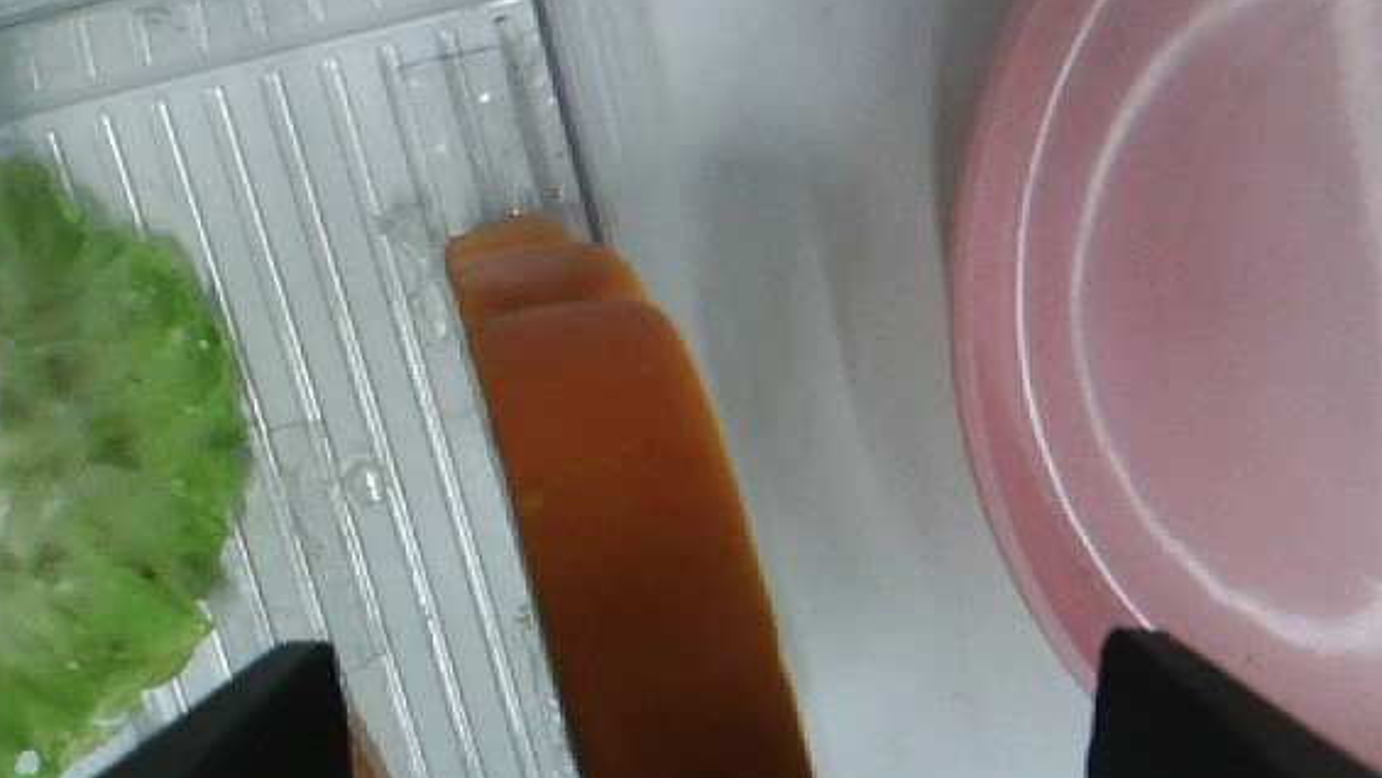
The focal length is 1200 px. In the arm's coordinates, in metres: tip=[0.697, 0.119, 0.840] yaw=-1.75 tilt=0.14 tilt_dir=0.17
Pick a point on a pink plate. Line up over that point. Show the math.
Pink plate: pixel (1226, 263)
Spot straight below the gripper: (713, 721)
Error right in the picture ≈ 0.085 m
Error up in the picture ≈ 0.035 m
Picture right, in the arm's axes = (cos(yaw), sin(yaw)) = (cos(-1.75), sin(-1.75)) = (-0.178, -0.984)
Picture up, in the arm's axes = (-sin(yaw), cos(yaw)) = (0.984, -0.178)
Move = error right · picture right + error up · picture up = 0.085 · (-0.178, -0.984) + 0.035 · (0.984, -0.178) = (0.019, -0.090) m
New position = tip + move = (0.697, 0.119) + (0.019, -0.090) = (0.716, 0.029) m
Distance to move = √(0.019² + (-0.090)²) = 0.092 m
Lined up to begin with (within 0.02 m)? 0.092 ≥ 0.02, so no
